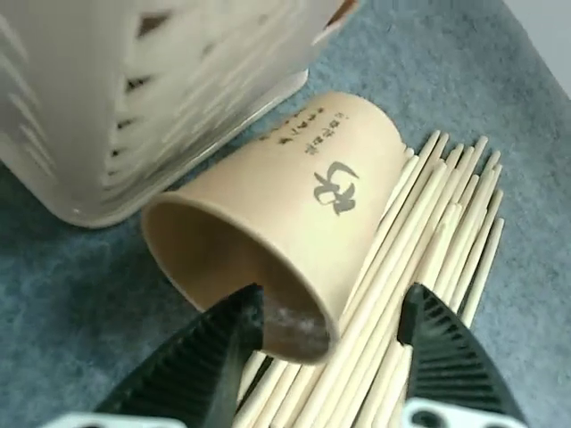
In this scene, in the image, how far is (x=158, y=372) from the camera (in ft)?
0.289

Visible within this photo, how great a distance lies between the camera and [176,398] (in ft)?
0.272

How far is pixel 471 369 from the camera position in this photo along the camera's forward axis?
0.089 m

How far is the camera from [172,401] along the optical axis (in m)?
0.082
